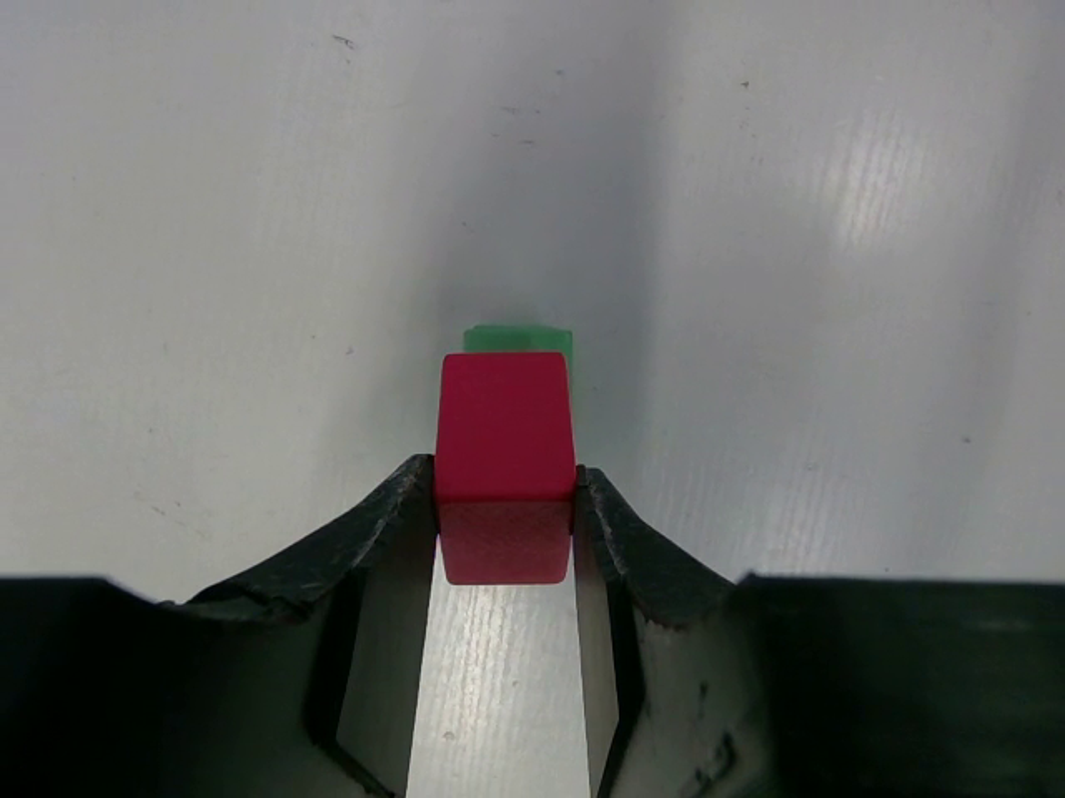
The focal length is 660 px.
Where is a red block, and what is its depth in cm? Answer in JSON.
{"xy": [505, 433], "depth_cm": 14.5}
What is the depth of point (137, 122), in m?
0.243
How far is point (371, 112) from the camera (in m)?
0.244
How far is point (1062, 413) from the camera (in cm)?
25.7
